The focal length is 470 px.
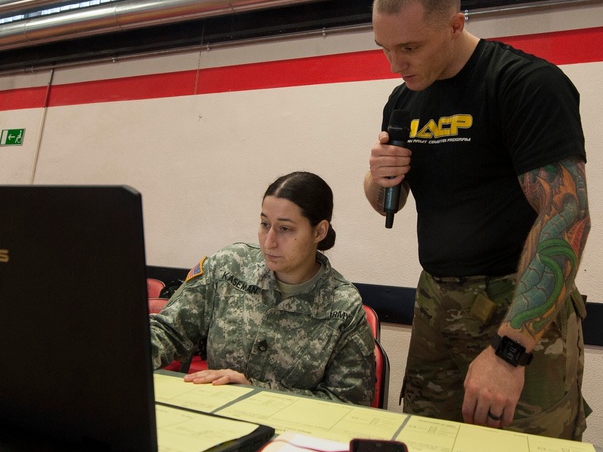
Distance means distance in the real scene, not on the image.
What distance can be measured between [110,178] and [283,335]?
9.07ft

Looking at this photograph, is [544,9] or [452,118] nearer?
[452,118]

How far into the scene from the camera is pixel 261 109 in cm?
309

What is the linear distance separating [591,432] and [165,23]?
11.4 feet

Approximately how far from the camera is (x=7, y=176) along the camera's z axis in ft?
13.6

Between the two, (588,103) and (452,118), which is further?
(588,103)

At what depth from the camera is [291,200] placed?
4.64ft

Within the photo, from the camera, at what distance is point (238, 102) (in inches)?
125

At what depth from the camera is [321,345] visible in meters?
1.27

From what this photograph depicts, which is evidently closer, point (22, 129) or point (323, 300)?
point (323, 300)

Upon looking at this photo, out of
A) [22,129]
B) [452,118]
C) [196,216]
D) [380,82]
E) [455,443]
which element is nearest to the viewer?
[455,443]

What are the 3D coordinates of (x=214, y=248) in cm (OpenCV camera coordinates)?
(-54, 15, 309)

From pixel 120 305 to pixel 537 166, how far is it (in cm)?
81

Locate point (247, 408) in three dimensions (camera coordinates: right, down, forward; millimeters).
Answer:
(-94, 330, 845)

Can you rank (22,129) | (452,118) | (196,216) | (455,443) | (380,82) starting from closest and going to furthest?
(455,443) < (452,118) < (380,82) < (196,216) < (22,129)

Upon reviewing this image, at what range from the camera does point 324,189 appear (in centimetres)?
148

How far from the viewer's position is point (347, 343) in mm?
1276

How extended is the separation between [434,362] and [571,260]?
470 mm

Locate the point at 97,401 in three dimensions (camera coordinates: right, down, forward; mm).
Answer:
(-201, 176, 486)

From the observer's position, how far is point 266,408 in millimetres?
853

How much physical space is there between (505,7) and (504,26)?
0.09 m

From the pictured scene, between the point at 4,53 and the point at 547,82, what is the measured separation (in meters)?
4.73

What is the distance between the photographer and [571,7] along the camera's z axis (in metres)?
2.28
